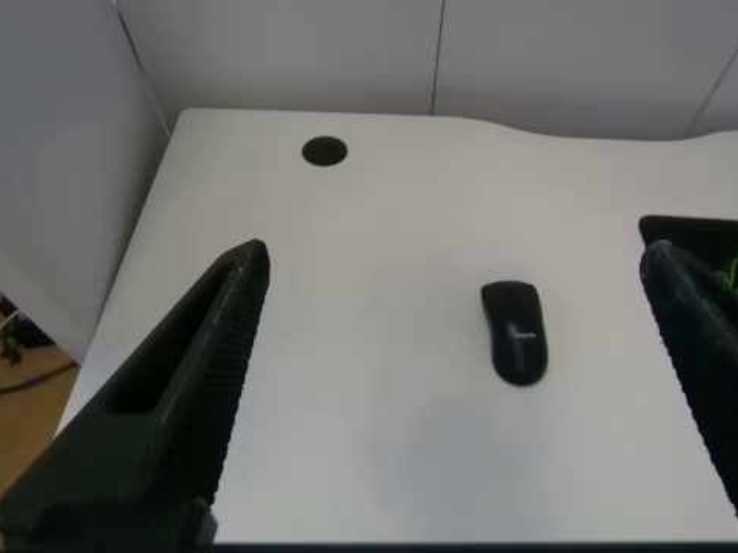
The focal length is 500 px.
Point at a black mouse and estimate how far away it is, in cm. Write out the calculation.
Location: (509, 298)
Opposite edges: (507, 281), (525, 384)
Size in the image = √((525 − 507)² + (384 − 281)²) = 105 px
True size ≈ 10.3 cm
Distance = focal length × true size ÷ size in the image = 500 × 10.3 ÷ 105 = 49.0 cm
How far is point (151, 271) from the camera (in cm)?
52.2
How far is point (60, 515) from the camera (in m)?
0.062
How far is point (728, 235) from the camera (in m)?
0.608
